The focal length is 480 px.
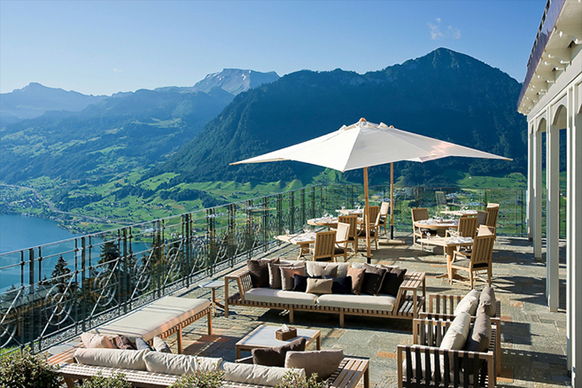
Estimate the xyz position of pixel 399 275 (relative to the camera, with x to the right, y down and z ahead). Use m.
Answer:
(1.33, 0.99, 5.89)

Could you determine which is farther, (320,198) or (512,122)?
(512,122)

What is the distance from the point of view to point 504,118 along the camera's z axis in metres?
58.0

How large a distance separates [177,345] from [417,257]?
6164 millimetres

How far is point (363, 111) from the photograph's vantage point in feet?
218

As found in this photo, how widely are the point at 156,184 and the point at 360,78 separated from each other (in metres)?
33.9

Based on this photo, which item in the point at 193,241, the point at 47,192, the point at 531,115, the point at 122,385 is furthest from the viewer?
the point at 47,192

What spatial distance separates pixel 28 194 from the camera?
69062 mm

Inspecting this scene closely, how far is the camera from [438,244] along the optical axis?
8.16 meters

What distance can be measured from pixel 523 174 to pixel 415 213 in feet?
125

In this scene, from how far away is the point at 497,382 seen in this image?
4.11 m

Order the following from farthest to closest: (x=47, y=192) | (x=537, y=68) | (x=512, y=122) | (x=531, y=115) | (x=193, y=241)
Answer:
(x=47, y=192), (x=512, y=122), (x=531, y=115), (x=193, y=241), (x=537, y=68)

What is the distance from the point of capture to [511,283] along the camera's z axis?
780 cm

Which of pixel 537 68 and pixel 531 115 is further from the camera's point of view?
pixel 531 115

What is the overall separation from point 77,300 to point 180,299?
1186 mm

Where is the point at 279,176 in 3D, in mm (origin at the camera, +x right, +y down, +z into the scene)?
(-1329, -1994, 55375)

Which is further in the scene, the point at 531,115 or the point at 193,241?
the point at 531,115

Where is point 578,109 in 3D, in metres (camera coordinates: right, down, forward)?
(2.51, -0.74, 4.20)

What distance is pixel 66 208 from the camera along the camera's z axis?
6275 cm

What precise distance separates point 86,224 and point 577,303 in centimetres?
5968

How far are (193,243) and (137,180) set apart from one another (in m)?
60.0

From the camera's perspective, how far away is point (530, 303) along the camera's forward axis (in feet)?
21.8

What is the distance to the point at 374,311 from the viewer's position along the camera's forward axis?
5637mm
